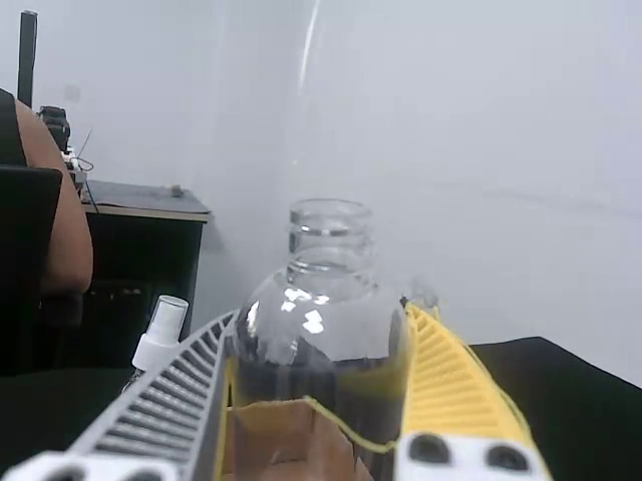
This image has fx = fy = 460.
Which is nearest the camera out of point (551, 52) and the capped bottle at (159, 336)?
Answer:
The capped bottle at (159, 336).
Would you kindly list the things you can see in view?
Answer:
I can see a clear bottle, a spray bottle, two gripper fingers, a brown cardboard piece, a dark table, a desk, a pale wall and part of a person.
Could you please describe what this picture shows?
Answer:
A gripper with one grey and one yellow ribbed finger is positioned around a clear, open-topped bottle, with a dark table, a pale wall and part of a person in the background.
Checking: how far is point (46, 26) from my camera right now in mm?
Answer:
1863 mm.
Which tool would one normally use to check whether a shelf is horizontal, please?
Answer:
A spirit level
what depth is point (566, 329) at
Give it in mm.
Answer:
703 mm.
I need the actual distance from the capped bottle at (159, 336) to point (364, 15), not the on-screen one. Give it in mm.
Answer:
1260 mm.
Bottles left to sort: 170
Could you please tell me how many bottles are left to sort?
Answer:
There are 170 bottles left to sort.
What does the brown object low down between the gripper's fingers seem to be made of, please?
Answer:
Cardboard
